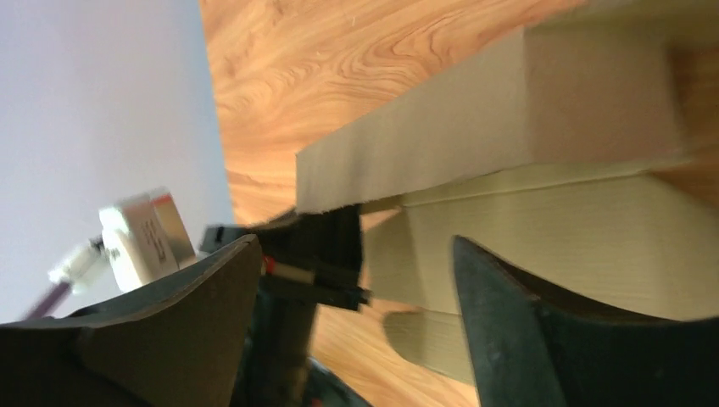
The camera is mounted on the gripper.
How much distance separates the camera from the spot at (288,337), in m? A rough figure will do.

0.21

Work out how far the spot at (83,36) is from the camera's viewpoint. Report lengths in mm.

581

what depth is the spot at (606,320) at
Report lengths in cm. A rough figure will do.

6

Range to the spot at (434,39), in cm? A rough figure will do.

26

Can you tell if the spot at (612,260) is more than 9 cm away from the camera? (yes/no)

yes

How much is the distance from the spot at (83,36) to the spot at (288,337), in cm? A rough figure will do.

65

